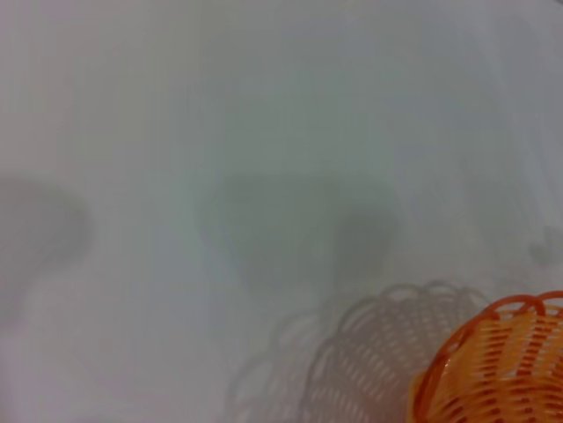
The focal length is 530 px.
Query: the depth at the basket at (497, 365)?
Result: I'd say 253 millimetres.
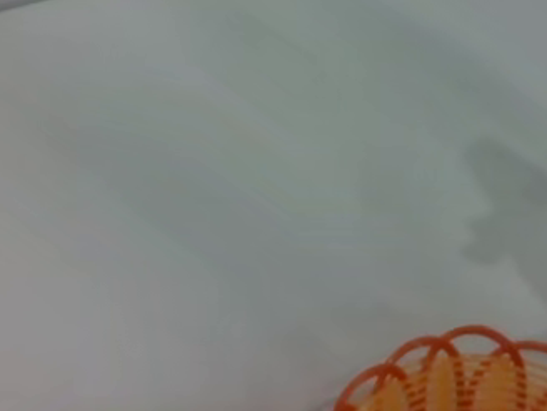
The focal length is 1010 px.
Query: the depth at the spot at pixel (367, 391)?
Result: I'd say 381 millimetres.
